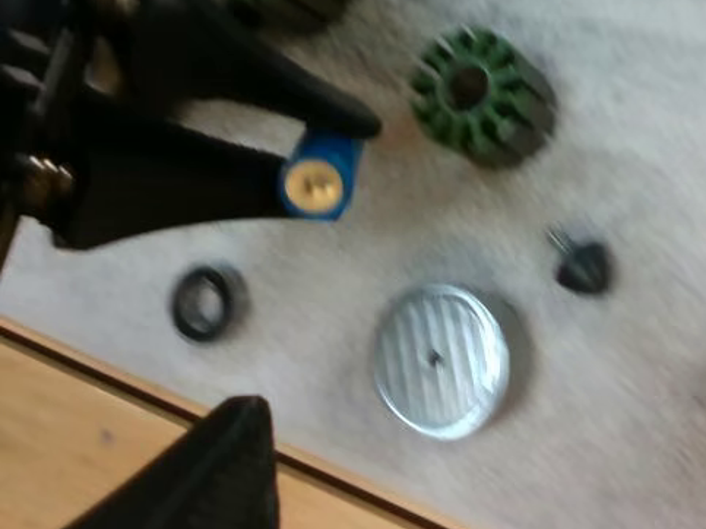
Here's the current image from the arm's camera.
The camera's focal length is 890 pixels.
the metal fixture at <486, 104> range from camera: 27.9 cm.
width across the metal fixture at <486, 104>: 5.0 cm.
